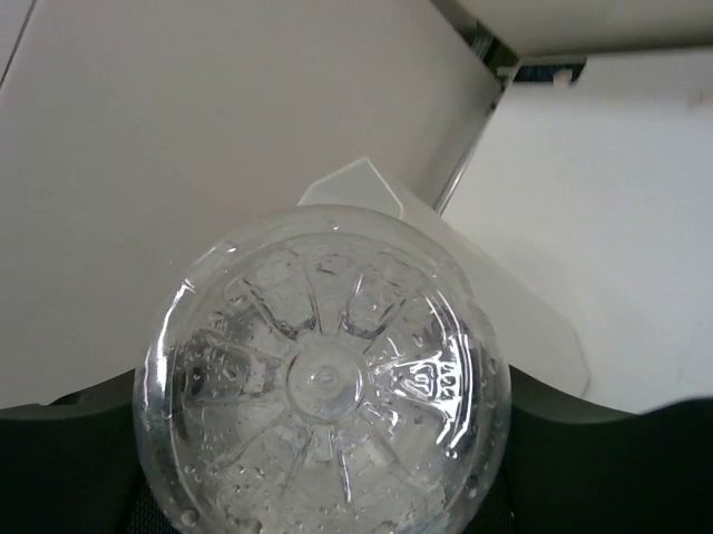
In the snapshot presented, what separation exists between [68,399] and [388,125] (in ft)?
2.07

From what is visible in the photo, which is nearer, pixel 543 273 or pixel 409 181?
pixel 543 273

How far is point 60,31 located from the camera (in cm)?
42.4

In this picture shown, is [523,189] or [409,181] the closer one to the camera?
[523,189]

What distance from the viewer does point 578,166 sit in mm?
517

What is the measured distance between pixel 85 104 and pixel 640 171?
593mm

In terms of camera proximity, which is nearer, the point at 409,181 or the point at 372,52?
the point at 372,52

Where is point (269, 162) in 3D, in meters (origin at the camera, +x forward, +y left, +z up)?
(0.583, 0.117, 0.148)

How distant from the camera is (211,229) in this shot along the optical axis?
0.58 m

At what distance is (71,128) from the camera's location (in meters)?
0.46

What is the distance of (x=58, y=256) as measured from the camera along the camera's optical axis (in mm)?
495

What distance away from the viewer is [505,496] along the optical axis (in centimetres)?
6.9

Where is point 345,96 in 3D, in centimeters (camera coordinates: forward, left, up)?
(59.8, 1.5, 24.5)

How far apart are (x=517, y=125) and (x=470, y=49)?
161mm

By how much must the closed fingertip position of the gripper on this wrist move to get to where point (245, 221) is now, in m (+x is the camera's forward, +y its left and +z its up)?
(0.451, 0.147, 0.088)

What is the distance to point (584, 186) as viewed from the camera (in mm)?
504

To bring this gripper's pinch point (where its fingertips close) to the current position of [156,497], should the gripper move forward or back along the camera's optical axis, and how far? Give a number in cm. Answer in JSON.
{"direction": "back", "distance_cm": 7.0}

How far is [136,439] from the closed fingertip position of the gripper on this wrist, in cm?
8.3

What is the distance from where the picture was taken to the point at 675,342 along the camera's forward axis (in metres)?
0.39

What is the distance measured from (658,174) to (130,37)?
56.7 centimetres

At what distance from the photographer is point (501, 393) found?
0.08 meters

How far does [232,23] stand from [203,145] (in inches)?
5.57

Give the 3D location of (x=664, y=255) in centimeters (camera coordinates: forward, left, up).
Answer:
(41.7, -29.7, 1.8)

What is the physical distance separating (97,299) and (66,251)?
7.1cm

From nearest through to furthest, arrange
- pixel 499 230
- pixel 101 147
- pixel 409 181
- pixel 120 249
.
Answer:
pixel 101 147, pixel 120 249, pixel 499 230, pixel 409 181

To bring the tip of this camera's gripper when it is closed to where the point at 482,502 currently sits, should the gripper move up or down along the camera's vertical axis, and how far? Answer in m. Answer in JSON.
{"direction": "down", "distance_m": 0.026}

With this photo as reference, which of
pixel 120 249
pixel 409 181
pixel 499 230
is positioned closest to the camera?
pixel 120 249
